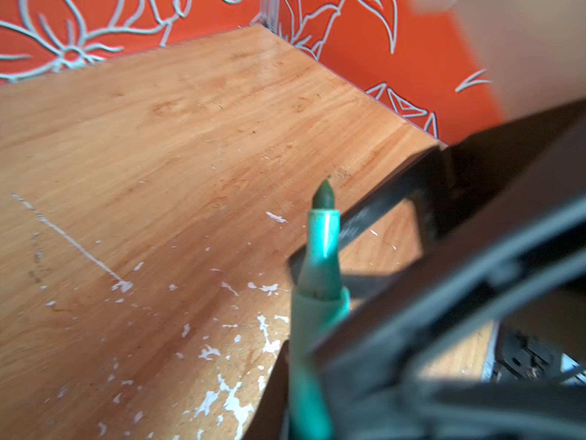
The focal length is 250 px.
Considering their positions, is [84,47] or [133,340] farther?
[84,47]

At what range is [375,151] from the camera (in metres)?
0.437

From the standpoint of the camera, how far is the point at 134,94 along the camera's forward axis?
16.36 inches

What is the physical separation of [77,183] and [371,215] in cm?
36.6

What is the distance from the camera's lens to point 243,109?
43.9 centimetres

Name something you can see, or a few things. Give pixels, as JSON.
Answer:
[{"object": "thin green plastic marker pen", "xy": [319, 304]}]

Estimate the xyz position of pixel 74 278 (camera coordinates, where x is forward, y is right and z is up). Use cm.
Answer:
(26.3, -21.3, -5.3)

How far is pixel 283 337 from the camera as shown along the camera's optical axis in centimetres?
25.9

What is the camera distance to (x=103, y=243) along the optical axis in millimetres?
284

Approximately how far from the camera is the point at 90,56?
0.459 m

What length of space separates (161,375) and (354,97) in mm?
538

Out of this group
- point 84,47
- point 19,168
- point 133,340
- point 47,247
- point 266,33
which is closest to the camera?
point 133,340

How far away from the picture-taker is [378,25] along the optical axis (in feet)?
1.695

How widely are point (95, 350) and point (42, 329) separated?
0.049 m

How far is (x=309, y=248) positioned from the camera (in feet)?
0.224

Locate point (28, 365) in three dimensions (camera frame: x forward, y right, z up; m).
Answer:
(0.224, -0.215, -0.110)

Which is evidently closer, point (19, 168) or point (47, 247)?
point (47, 247)

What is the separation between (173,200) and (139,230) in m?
0.049
